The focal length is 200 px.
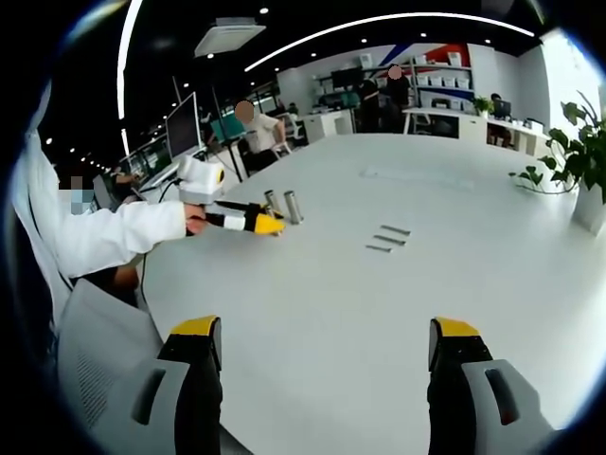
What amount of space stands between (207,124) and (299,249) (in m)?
2.191

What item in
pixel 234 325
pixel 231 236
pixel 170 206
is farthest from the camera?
pixel 231 236

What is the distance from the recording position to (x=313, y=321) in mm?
215

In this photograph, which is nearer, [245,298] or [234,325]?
[234,325]

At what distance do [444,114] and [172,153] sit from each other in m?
3.085

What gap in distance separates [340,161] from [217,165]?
0.462m

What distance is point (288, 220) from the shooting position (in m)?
0.407

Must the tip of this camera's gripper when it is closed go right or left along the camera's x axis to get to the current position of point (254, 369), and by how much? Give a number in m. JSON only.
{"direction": "left", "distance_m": 0.069}

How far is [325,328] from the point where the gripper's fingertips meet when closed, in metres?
0.091

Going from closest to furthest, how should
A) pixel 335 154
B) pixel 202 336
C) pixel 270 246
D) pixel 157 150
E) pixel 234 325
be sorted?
pixel 202 336
pixel 234 325
pixel 270 246
pixel 335 154
pixel 157 150

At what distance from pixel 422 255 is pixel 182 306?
38.3 centimetres

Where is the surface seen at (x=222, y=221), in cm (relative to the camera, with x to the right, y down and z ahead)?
(-14.0, -1.6, 28.3)

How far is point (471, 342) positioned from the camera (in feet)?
0.213

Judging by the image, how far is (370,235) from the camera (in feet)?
1.029

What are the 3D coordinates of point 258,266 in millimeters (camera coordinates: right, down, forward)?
(-89, 55, 312)

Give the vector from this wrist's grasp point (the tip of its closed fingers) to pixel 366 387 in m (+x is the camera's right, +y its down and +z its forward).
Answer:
(0.044, 0.081, 0.015)

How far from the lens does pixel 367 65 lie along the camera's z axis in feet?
12.270

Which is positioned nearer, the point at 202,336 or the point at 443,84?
the point at 202,336

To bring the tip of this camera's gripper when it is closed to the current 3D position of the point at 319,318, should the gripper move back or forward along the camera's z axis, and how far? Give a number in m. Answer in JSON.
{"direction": "forward", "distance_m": 0.092}

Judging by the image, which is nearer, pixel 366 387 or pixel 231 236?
pixel 366 387

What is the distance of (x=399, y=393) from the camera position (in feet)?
0.413

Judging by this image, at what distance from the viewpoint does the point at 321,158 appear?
72.7 cm

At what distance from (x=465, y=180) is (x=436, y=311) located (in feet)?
1.283

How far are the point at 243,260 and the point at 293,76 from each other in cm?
623.8

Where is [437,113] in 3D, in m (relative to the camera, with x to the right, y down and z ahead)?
(1.754, -1.688, 2.103)

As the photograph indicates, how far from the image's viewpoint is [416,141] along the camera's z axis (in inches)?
28.99

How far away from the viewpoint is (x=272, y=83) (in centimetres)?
455.8
